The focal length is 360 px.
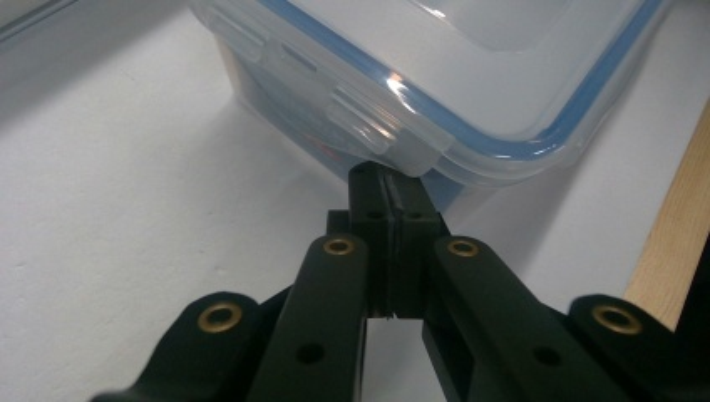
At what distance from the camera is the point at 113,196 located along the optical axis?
133 millimetres

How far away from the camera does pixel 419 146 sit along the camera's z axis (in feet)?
0.263

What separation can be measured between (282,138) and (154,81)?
0.206 ft

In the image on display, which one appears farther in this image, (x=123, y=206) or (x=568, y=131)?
(x=123, y=206)

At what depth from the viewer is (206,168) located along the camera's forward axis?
142 mm

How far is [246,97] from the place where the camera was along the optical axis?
155mm

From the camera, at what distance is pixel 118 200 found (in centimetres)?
13.3

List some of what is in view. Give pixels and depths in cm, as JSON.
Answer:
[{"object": "lid clip", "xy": [369, 134], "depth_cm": 8.6}]

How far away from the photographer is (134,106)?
151 mm

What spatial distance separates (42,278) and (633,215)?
0.225m

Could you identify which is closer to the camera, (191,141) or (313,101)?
(313,101)

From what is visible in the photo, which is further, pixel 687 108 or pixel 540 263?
pixel 687 108

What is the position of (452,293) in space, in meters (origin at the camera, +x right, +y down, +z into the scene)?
(0.017, 0.017, 0.065)

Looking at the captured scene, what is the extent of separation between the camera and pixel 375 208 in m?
0.086

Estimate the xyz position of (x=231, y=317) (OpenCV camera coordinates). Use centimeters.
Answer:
(-2.1, 2.0, 6.1)

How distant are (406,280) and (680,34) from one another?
24.5 cm

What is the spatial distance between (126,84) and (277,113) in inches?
2.80

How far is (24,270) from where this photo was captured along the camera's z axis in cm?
12.0
